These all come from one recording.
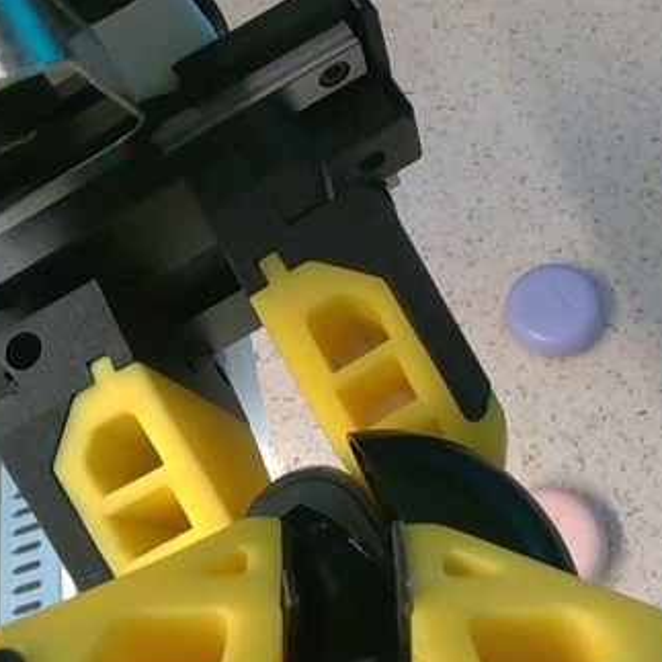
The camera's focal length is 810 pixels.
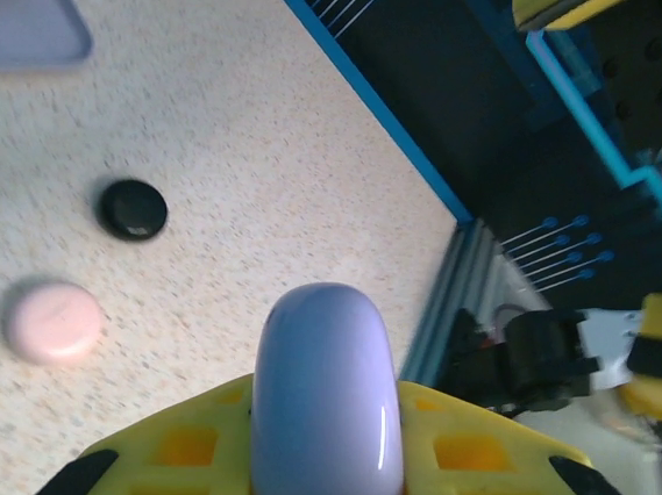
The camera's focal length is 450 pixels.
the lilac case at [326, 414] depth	5.4 cm.
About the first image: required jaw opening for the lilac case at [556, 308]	5.0 cm.
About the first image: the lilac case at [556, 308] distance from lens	40.2 cm.
